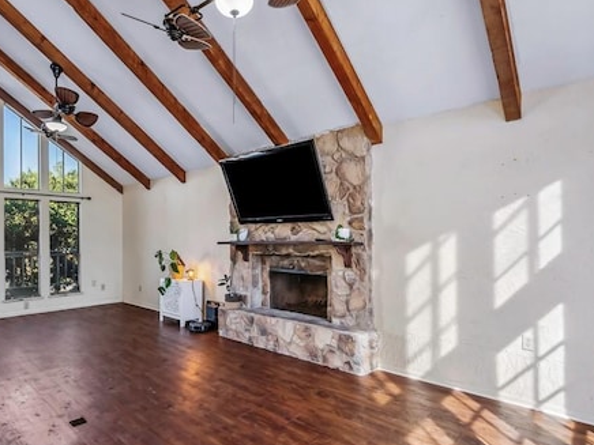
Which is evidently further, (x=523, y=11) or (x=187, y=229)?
(x=187, y=229)

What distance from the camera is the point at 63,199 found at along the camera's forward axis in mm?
7266

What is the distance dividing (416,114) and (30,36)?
4.65 m

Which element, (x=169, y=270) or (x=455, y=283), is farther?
(x=169, y=270)

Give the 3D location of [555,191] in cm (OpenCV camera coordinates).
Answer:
(214, -26, 354)

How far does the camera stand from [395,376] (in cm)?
420

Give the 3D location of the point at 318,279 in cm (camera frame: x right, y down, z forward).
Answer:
(25, 77, 510)

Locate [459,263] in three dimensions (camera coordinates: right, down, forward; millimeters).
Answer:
(1556, 410, 3939)

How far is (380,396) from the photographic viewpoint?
11.8 ft

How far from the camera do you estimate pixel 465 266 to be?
3.91 metres

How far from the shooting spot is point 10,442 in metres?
2.42

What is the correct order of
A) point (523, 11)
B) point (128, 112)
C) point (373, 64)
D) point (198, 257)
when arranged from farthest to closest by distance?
1. point (198, 257)
2. point (128, 112)
3. point (373, 64)
4. point (523, 11)

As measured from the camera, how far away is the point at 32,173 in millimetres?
6847

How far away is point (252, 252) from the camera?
5.67 m

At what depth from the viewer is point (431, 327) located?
4088 mm

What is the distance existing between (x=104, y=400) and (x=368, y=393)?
97.0 inches

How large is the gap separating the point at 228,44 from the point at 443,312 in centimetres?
360

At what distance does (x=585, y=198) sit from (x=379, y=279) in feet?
6.30

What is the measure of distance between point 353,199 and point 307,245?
908 mm

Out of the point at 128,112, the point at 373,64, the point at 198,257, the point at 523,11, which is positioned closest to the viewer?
the point at 523,11

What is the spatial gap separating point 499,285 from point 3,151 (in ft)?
26.5

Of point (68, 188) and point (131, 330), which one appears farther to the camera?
point (68, 188)

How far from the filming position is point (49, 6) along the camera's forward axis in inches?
159
